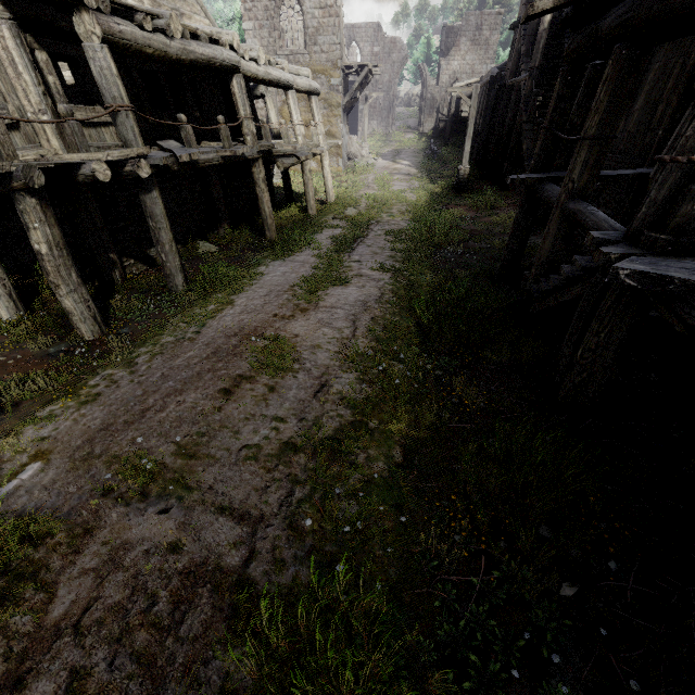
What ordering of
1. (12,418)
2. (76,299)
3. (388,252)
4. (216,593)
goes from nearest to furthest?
(216,593) < (12,418) < (76,299) < (388,252)

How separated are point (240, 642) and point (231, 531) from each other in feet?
2.83

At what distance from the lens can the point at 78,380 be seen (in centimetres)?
516

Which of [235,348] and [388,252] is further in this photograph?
[388,252]

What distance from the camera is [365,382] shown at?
491cm

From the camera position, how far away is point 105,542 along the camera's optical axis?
3.00m

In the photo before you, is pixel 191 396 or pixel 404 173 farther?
pixel 404 173

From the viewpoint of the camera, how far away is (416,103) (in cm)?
7412

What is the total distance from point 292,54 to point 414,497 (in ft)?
91.3

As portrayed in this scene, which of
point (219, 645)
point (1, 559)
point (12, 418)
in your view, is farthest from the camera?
point (12, 418)

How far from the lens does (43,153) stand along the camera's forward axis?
7094 mm

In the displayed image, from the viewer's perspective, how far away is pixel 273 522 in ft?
10.2

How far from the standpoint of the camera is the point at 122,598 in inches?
103

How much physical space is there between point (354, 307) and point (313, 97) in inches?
522

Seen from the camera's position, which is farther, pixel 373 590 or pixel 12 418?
pixel 12 418

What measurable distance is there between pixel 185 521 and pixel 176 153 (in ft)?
24.4

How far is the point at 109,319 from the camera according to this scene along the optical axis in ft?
22.9

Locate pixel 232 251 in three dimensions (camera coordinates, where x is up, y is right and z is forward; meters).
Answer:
(3.06, -3.65, 11.06)

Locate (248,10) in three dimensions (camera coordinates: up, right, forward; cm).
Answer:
(2062, -608, 2125)

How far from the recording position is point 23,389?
5074 mm

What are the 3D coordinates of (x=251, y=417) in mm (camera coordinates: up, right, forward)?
(-865, -1187, 4293)

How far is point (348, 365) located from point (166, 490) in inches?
110

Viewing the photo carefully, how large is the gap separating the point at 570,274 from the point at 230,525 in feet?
16.7
